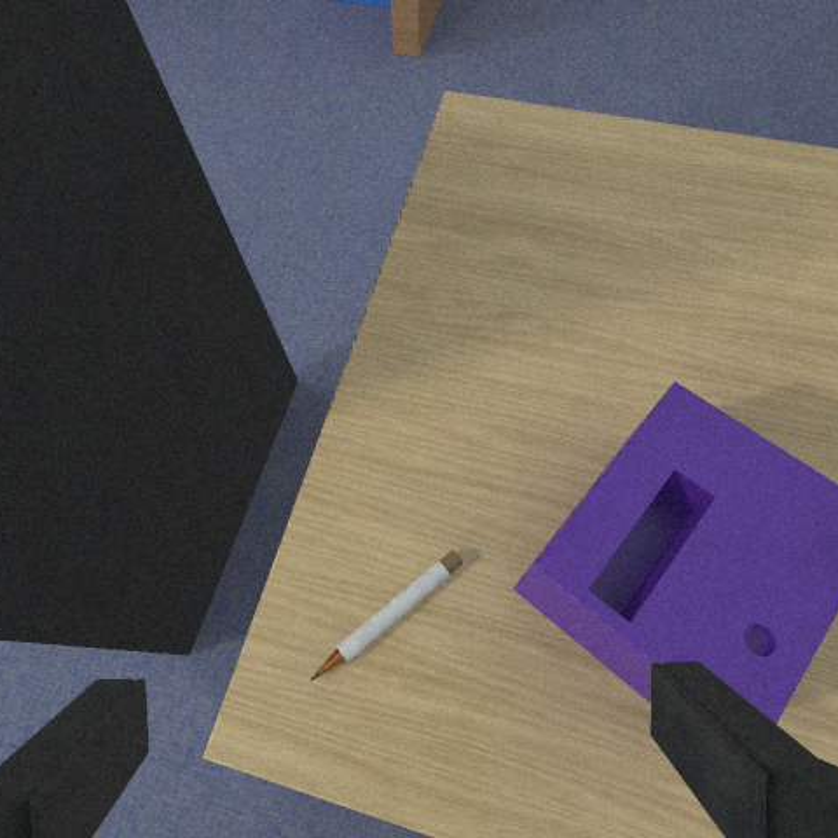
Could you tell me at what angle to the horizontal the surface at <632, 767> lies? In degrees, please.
Approximately 0°.
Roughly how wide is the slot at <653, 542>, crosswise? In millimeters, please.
Approximately 21 mm.
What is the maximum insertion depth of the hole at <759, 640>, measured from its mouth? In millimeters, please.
Approximately 5 mm.
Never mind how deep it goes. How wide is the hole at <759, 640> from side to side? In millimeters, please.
Approximately 13 mm.
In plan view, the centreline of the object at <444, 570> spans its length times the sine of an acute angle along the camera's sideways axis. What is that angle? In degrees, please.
Approximately 53°.
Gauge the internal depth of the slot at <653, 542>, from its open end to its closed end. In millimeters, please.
Approximately 30 mm.
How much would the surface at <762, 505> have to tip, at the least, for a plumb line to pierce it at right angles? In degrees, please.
Approximately 0°.
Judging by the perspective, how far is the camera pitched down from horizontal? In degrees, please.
Approximately 66°.
